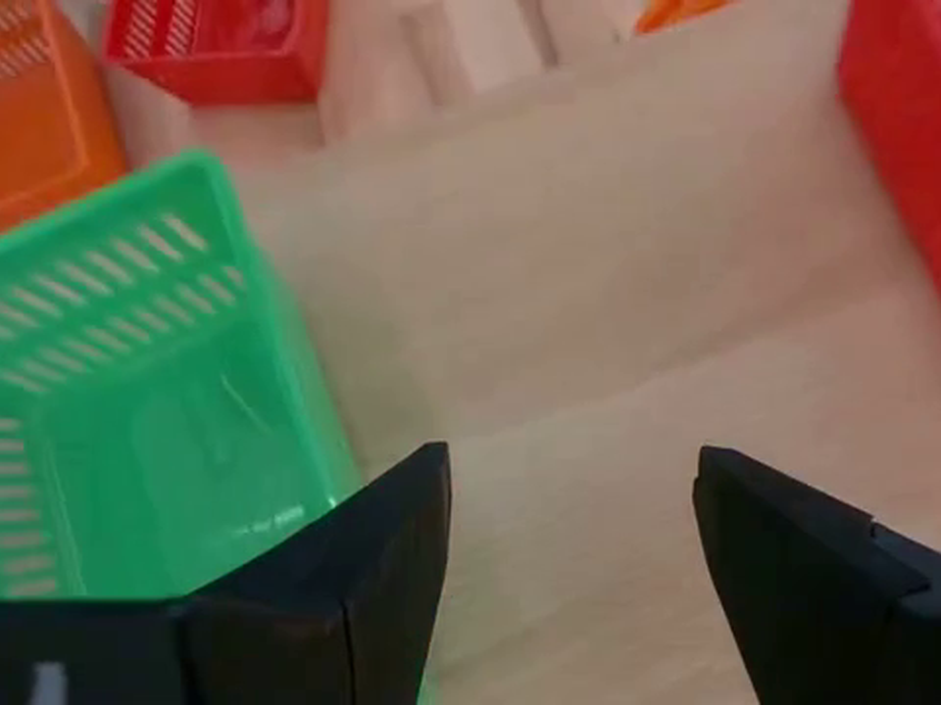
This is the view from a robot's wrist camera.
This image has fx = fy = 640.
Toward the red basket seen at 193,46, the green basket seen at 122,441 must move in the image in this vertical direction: up.
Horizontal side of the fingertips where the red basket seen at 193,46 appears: left
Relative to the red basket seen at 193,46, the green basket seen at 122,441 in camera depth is closer.
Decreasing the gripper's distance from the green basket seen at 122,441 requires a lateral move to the left.
